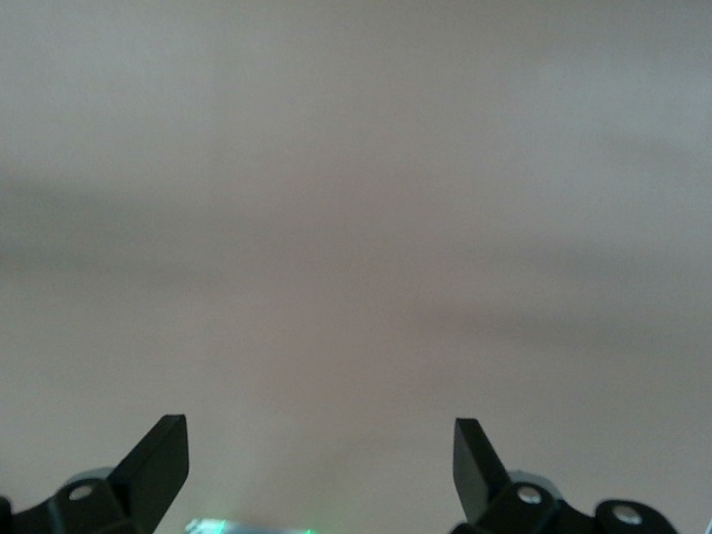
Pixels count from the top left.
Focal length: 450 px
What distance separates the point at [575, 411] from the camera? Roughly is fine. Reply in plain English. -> The distance from the camera to the point at [575, 411] is 24 in.
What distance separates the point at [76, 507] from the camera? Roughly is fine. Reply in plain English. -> The distance from the camera to the point at [76, 507] is 4 in.
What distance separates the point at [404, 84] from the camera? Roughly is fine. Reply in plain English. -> The distance from the camera to the point at [404, 84] is 20 in.
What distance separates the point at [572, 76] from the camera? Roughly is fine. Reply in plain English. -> The distance from the camera to the point at [572, 76] is 19 in.
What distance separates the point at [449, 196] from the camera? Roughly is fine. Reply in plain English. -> The distance from the camera to the point at [449, 196] is 21 in.
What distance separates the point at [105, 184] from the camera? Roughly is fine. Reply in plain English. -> The distance from the camera to the point at [105, 184] is 21 in.
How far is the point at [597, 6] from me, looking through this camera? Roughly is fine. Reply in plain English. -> The point at [597, 6] appears at a camera distance of 19 in.
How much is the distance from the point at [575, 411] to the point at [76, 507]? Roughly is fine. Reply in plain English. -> In the real scene, the point at [575, 411] and the point at [76, 507] are separated by 25 in, point to point.
